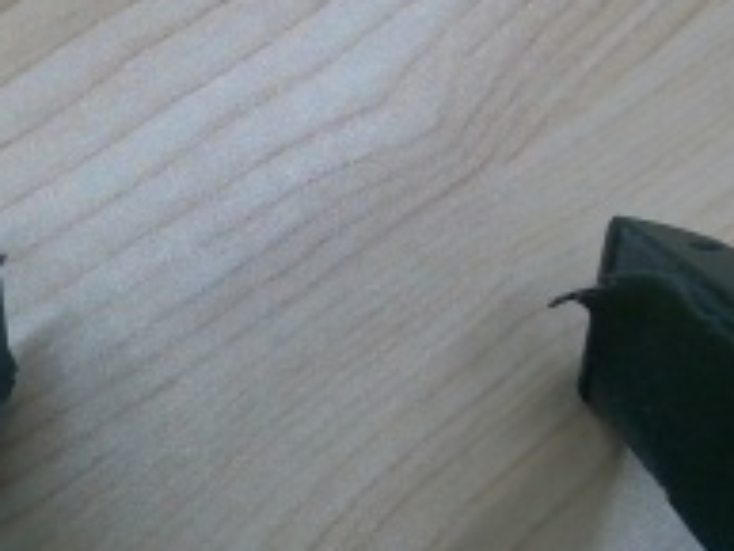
Distance between the surface at <553, 275> and the surface at <237, 131> please
I need it in inches. A rough figure will do. Return JSON.
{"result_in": 2}

Distance between the surface at <317, 112> and the surface at <507, 465> please
I need it in inches. A rough figure will do. Return JSON.
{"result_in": 2}

Distance between the surface at <89, 305> and the surface at <682, 465> please
I need it in inches. A rough figure will do. Return JSON.
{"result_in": 3}

Depth to the surface at <237, 131>, please. I need it in inches. A rough figure will do. Return JSON.
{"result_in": 5}

Check: the surface at <317, 112> nearer than 7 in to camera? Return JSON.
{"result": true}

What distance is the surface at <507, 465> from the camera at in inches? A rough figure will do. Return JSON.
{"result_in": 4}

how far away is the surface at <553, 275> from the camera in this shot
I need it in inches. A rough figure will do. Return JSON.
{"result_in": 5}

Please report the distance between the lens and the surface at <682, 465>. I need it in inches. A rough figure will do. Return JSON.
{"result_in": 3}

